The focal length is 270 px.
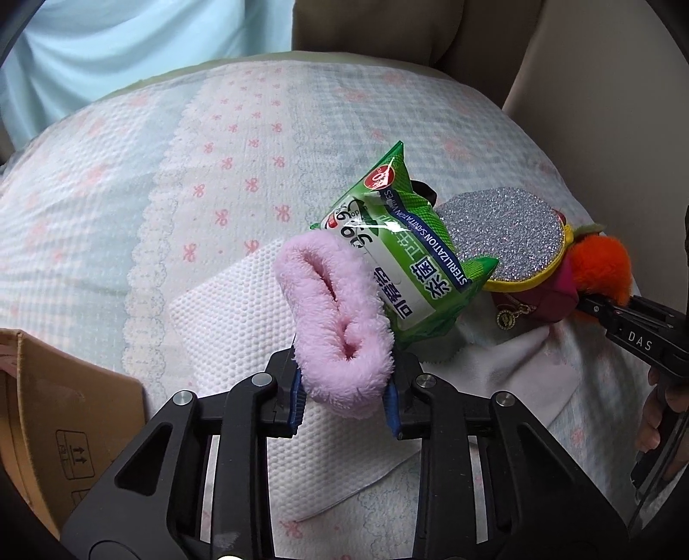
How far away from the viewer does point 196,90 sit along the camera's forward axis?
0.961 feet

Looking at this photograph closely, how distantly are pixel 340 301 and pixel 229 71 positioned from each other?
1.487ft

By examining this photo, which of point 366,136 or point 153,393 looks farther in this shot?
point 366,136

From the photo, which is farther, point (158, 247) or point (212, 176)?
point (212, 176)

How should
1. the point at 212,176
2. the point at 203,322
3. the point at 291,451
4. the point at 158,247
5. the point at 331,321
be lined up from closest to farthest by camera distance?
the point at 331,321 < the point at 291,451 < the point at 203,322 < the point at 158,247 < the point at 212,176

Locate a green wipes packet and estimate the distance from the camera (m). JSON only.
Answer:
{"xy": [409, 259], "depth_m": 0.110}

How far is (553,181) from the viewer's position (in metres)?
0.28

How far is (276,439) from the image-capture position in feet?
0.38

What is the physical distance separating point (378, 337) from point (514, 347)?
116 mm

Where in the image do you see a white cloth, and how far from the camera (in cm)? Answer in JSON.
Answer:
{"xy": [241, 310], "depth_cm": 15.2}

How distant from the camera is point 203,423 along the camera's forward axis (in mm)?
61

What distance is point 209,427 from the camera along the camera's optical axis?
6.2cm

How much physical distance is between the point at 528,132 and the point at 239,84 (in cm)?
65.1

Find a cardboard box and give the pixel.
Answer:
(65, 414)

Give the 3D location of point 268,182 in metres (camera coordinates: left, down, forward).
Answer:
(0.064, -0.067, 0.207)

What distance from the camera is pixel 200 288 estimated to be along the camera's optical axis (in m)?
0.15

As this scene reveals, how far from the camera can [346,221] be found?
12.1cm

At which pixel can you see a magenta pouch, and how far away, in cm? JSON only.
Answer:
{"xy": [538, 302], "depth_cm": 14.1}

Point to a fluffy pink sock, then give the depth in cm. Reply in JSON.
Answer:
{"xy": [340, 319], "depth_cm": 9.3}

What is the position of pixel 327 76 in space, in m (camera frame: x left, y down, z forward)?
(0.027, -0.289, 0.336)

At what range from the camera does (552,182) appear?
28.1 cm

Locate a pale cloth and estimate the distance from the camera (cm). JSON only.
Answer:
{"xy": [517, 371], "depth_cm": 14.1}

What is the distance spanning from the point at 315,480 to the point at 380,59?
663 millimetres
